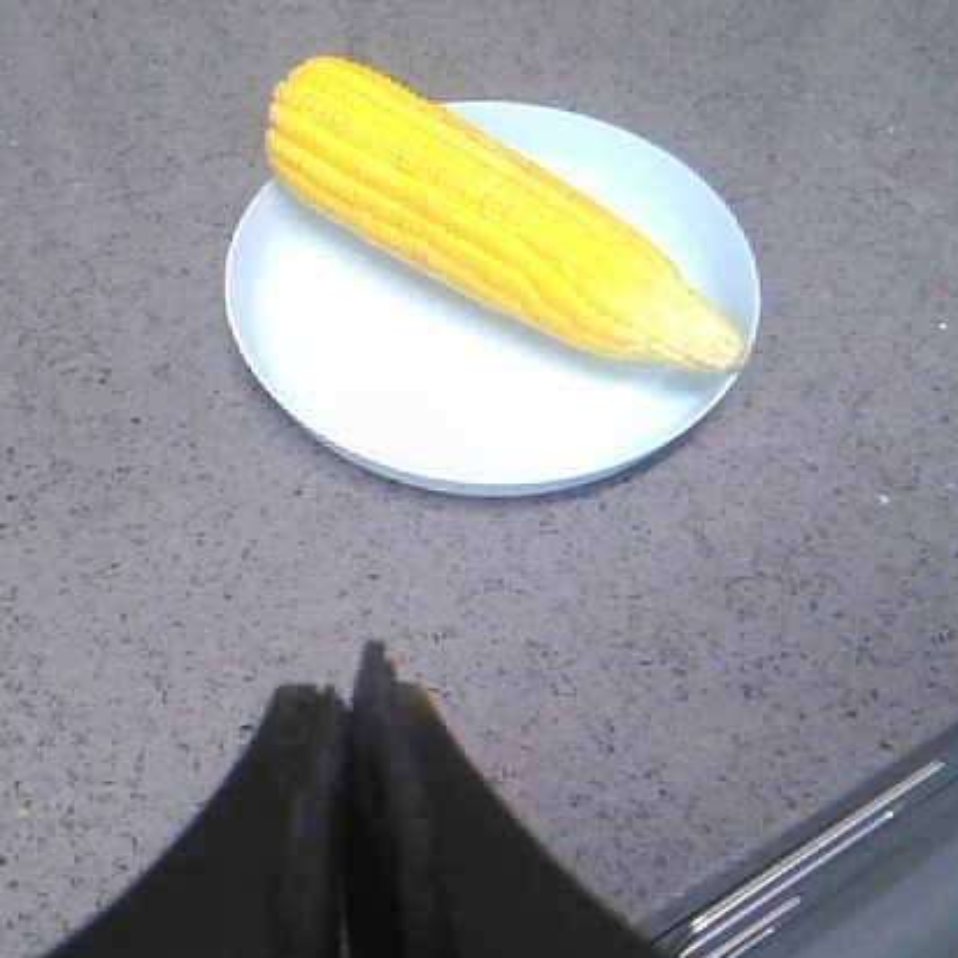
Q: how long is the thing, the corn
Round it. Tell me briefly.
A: About 18 centimeters, I think.
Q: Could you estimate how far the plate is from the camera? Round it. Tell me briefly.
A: Roughly 38 centimeters from the viewpoint.
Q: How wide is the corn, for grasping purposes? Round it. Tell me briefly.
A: I'd say 5 centimeters.
